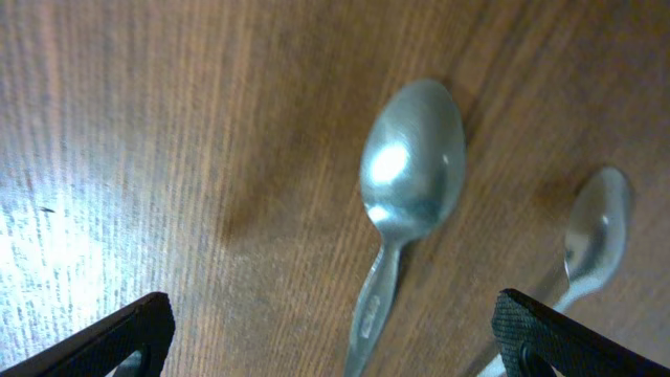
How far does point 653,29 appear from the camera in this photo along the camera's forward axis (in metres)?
0.10

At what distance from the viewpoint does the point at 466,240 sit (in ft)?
0.40

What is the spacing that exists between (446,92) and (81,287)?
0.13m

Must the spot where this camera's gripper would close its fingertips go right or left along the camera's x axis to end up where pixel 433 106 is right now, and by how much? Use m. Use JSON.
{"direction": "right", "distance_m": 0.029}

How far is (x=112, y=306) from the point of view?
118 millimetres

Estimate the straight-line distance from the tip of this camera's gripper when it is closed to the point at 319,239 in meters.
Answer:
0.03

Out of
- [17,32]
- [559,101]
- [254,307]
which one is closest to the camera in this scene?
[17,32]

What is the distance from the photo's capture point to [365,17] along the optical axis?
3.46 inches

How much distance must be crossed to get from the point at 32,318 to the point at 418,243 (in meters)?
0.14

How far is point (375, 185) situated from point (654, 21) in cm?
9.2

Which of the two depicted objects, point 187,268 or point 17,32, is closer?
point 17,32

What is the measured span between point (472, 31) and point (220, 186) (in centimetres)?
8.4

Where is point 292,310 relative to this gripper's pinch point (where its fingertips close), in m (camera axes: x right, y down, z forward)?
(-0.015, 0.012, 0.032)

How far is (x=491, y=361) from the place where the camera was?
15.2cm

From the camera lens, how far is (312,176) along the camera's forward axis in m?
0.10

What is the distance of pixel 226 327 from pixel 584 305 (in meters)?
0.15

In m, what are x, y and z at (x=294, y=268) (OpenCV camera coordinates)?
(-0.014, 0.028, 0.119)

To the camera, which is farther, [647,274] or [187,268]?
[647,274]

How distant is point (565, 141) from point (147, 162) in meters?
0.13

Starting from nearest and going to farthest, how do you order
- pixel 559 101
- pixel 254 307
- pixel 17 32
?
1. pixel 17 32
2. pixel 559 101
3. pixel 254 307

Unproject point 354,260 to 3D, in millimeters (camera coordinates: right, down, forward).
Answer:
(6, 25, 120)

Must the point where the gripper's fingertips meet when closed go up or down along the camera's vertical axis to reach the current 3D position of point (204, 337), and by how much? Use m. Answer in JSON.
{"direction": "down", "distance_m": 0.023}

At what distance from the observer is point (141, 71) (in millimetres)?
88

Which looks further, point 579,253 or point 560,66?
point 579,253

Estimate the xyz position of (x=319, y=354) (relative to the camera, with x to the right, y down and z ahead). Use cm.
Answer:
(-0.7, 6.7, 13.8)

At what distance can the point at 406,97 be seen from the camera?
3.76 inches

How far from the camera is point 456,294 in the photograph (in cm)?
13.2
